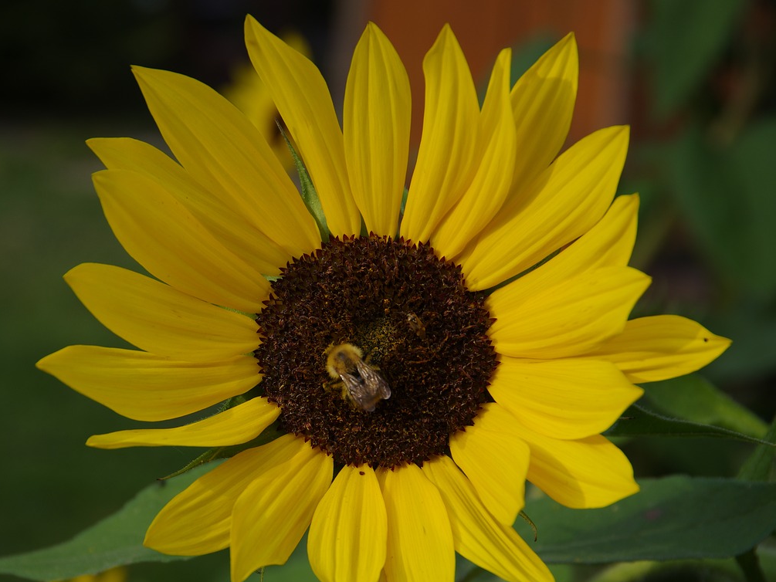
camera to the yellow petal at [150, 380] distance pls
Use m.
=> 0.336
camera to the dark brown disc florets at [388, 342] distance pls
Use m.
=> 0.370
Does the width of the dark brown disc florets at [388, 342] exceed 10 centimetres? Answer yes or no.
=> no
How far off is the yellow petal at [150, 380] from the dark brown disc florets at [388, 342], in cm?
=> 6.1
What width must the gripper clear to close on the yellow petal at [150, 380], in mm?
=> 13
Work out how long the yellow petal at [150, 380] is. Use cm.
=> 4.5
